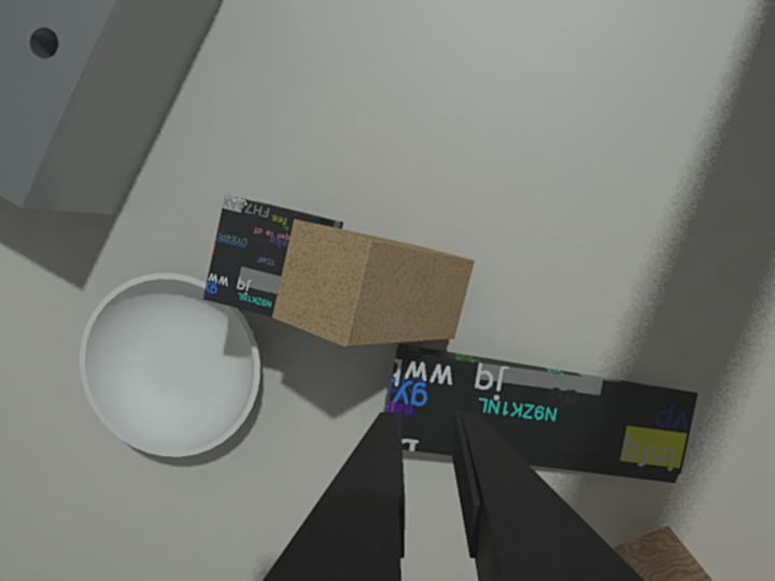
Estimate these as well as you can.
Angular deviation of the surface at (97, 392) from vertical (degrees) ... 17°
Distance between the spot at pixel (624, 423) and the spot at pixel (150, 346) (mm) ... 264 millimeters
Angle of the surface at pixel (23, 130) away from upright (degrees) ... 90°
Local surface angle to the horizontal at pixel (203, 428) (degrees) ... 51°
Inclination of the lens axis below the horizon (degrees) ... 83°
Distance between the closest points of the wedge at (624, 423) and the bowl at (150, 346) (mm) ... 67 millimeters
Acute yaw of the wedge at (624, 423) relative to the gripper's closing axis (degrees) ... 8°
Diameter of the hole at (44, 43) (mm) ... 13 millimeters
